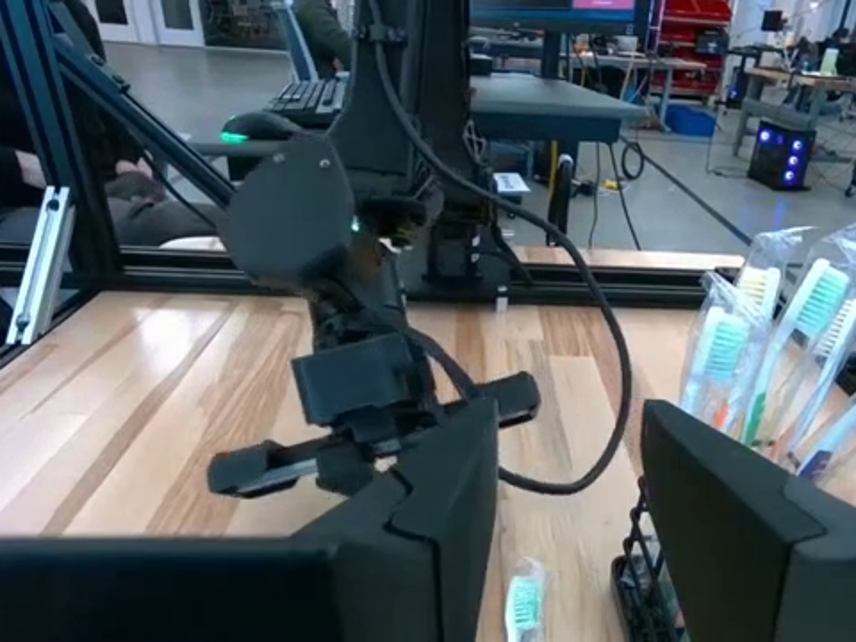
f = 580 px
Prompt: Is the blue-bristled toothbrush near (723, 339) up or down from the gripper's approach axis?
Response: down

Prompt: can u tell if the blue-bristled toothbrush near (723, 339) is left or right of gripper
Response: right

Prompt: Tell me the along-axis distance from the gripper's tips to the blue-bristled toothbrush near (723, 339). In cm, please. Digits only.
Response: 9.7

